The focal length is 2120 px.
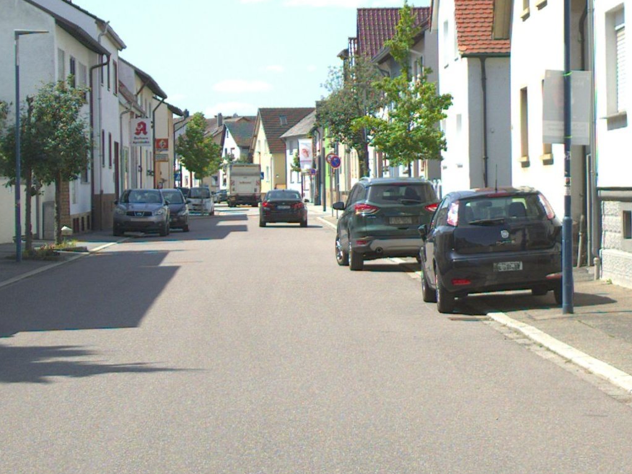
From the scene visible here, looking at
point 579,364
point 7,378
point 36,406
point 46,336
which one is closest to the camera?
point 36,406

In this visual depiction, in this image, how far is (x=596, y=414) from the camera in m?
14.4

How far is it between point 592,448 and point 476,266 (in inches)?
527

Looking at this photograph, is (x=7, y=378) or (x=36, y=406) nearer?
(x=36, y=406)

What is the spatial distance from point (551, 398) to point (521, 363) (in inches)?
126

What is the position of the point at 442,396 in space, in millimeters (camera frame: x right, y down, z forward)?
(919, 1147, 15420)

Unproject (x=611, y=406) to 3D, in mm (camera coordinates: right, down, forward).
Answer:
(2042, 1167, 14733)

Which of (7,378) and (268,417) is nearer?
(268,417)

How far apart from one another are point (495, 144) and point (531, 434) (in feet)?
134

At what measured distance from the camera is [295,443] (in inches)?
488

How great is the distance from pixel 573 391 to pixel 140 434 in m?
4.23

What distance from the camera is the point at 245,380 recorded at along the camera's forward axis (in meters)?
16.7

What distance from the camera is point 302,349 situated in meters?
19.7

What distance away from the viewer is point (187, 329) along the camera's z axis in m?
22.4

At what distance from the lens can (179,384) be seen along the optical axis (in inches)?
635

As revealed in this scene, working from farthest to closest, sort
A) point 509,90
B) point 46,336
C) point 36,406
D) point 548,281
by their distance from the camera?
point 509,90
point 548,281
point 46,336
point 36,406

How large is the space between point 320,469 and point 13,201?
148ft

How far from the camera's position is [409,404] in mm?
14789

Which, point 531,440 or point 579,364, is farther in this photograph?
point 579,364

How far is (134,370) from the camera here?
57.1 ft

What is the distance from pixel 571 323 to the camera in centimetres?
2300

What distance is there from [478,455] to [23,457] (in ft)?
8.38

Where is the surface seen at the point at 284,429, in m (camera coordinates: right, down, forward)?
(-0.20, 1.18, 13.12)
